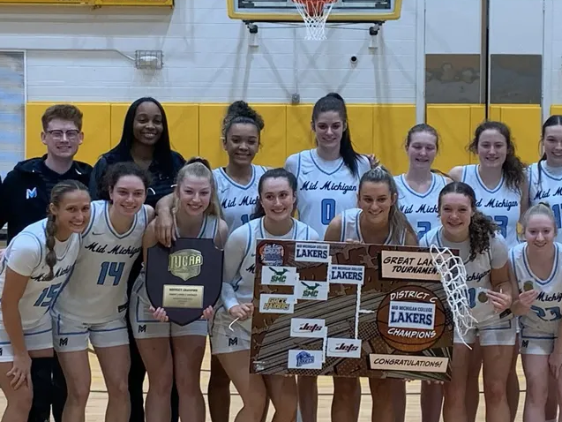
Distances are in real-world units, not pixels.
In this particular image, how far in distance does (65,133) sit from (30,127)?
10.3 m

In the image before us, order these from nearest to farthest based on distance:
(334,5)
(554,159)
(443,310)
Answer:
1. (443,310)
2. (554,159)
3. (334,5)

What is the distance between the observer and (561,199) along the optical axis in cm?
533

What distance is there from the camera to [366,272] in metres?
4.51

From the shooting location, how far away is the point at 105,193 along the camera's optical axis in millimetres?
4777

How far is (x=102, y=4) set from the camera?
1414 centimetres

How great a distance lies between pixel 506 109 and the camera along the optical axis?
14.2 metres

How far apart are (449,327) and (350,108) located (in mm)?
10186

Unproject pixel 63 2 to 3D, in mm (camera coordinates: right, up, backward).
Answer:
(-2954, 2856, -14123)

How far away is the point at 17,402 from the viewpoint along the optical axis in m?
4.46

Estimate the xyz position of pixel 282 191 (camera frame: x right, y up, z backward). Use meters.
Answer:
(0.01, 0.09, -4.54)

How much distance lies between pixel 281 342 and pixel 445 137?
33.4 feet

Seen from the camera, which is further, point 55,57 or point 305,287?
point 55,57

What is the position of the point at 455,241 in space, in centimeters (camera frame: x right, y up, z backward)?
(80, -14, -458)

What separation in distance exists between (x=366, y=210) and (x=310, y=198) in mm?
941

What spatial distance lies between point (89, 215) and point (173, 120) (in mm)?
10179

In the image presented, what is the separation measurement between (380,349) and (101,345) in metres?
1.27

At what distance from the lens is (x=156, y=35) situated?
14640 millimetres

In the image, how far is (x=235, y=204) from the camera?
199 inches

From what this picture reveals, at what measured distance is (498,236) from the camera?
4.66m

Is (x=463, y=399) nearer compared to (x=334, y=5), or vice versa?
(x=463, y=399)

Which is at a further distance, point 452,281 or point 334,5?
point 334,5

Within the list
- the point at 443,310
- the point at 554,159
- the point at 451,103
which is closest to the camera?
the point at 443,310
